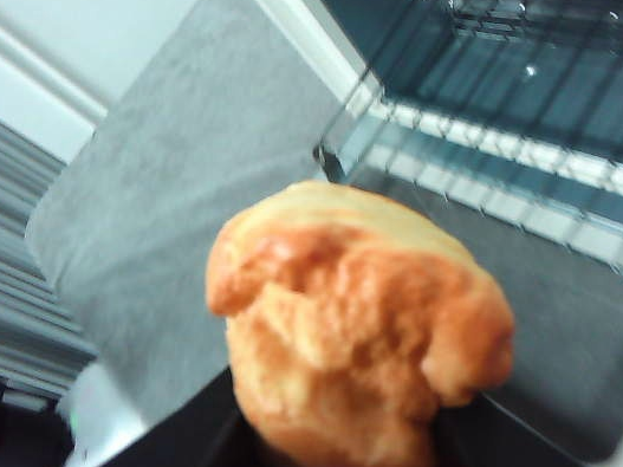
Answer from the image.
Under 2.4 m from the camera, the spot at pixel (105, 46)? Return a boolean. True
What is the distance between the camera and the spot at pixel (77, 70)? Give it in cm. Looks like 136 cm.
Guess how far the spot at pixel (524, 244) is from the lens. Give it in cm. 33 cm from the camera.
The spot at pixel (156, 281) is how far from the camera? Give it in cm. Looks like 53 cm.
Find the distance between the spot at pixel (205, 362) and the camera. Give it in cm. Looks like 44 cm.
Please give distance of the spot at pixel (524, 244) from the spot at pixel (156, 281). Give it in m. Looks like 0.35 m.
